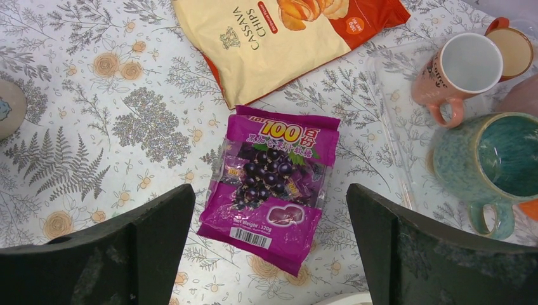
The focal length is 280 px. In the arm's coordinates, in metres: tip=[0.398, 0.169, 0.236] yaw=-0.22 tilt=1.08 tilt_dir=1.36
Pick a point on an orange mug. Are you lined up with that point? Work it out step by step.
Orange mug: pixel (512, 42)
Where the gripper would land, going straight down: (275, 201)
Error right in the image ≈ 0.294 m
Error up in the image ≈ 0.190 m
Image right, in the arm's axes = (cos(yaw), sin(yaw)) = (cos(-0.22), sin(-0.22)) = (0.976, -0.218)
Image up, in the arm's axes = (-sin(yaw), cos(yaw)) = (0.218, 0.976)
Move = error right × image right + error up × image up = 0.294 × (0.976, -0.218) + 0.190 × (0.218, 0.976) = (0.328, 0.121) m
Target = tip + move = (0.398, 0.169) + (0.328, 0.121) = (0.726, 0.290) m
Distance to move = √(0.328² + 0.121²) = 0.350 m
Lined up (within 0.02 m)? 0.350 ≥ 0.02, so no
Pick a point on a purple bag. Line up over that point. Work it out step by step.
Purple bag: pixel (260, 216)
Where the gripper would land, going straight down: (275, 201)
Error right in the image ≈ -0.017 m
Error up in the image ≈ -0.016 m
Image right, in the arm's axes = (cos(yaw), sin(yaw)) = (cos(-0.22), sin(-0.22)) = (0.976, -0.218)
Image up, in the arm's axes = (-sin(yaw), cos(yaw)) = (0.218, 0.976)
Move = error right × image right + error up × image up = -0.017 × (0.976, -0.218) + (-0.016) × (0.218, 0.976) = (-0.020, -0.012) m
Target = tip + move = (0.398, 0.169) + (-0.020, -0.012) = (0.378, 0.157) m
Distance to move = √((-0.020)² + (-0.012)²) = 0.023 m
Lined up before the move (within 0.02 m)? 0.023 ≥ 0.02, so no
